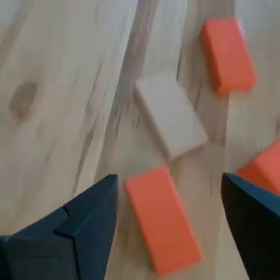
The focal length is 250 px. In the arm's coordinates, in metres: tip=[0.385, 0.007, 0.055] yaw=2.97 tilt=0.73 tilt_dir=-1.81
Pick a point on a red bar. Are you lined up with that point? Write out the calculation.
Red bar: at (161, 220)
Where the gripper would land, going straight down: (160, 199)
Offset right in the image ≈ 0.001 m
Offset up in the image ≈ -0.012 m
Image right, in the arm's axes = (cos(yaw), sin(yaw)) = (cos(2.97), sin(2.97)) = (-0.985, 0.171)
Image up, in the arm's axes = (-sin(yaw), cos(yaw)) = (-0.171, -0.985)
Move = offset right × image right + offset up × image up = 0.001 × (-0.985, 0.171) + (-0.012) × (-0.171, -0.985) = (0.001, 0.012) m
Goal = tip + move = (0.385, 0.007) + (0.001, 0.012) = (0.386, 0.019) m
Distance to move = √(0.001² + 0.012²) = 0.012 m
Lined up (within 0.02 m)? 0.012 < 0.02, so yes
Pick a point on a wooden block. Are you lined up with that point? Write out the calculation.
Wooden block: at (171, 116)
Where the gripper would land, going straight down: (160, 199)
Offset right in the image ≈ 0.007 m
Offset up in the image ≈ 0.057 m
Image right, in the arm's axes = (cos(yaw), sin(yaw)) = (cos(2.97), sin(2.97)) = (-0.985, 0.171)
Image up, in the arm's axes = (-sin(yaw), cos(yaw)) = (-0.171, -0.985)
Move = offset right × image right + offset up × image up = 0.007 × (-0.985, 0.171) + 0.057 × (-0.171, -0.985) = (-0.017, -0.055) m
Goal = tip + move = (0.385, 0.007) + (-0.017, -0.055) = (0.368, -0.048) m
Distance to move = √((-0.017)² + (-0.055)²) = 0.058 m
Lined up (within 0.02 m)? 0.058 ≥ 0.02, so no
